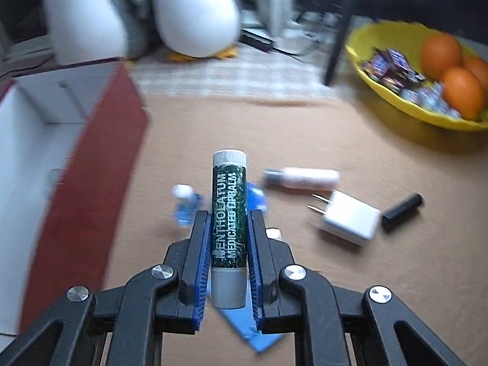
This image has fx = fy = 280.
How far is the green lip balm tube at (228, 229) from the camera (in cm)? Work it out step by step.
Physical size ≈ 1.4 cm
Edges: (211, 229), (246, 229)
Size in the image = 246 - 211 = 35 px
Depth = focal length × physical size / size in the image = 280 × 1.4 / 35 = 11.2 cm
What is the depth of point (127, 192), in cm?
28.4
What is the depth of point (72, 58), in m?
0.374
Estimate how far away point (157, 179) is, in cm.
29.3
